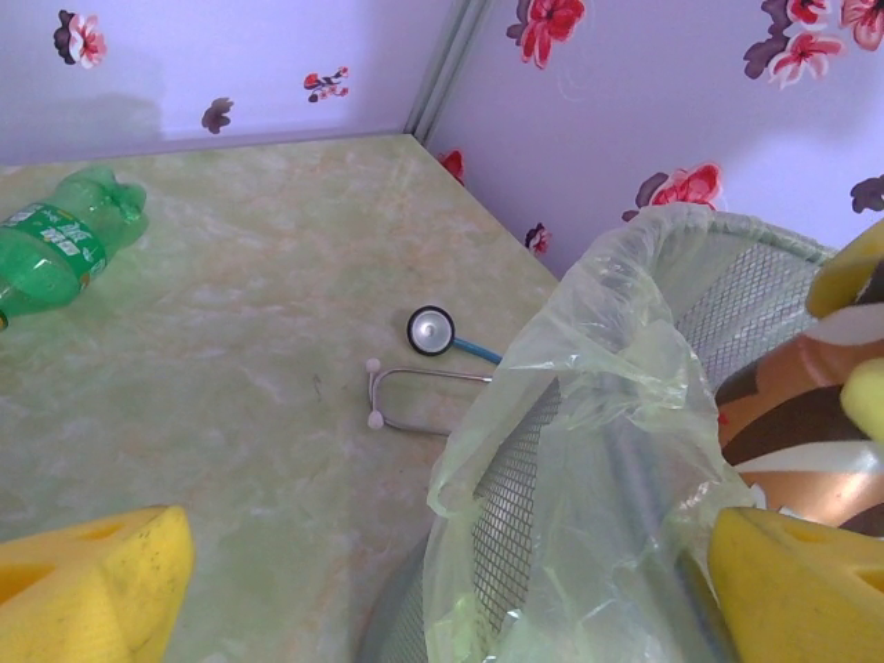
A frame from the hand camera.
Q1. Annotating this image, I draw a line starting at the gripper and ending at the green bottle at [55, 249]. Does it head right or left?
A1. Left

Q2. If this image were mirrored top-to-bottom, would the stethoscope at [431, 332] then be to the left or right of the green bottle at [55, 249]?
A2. Right

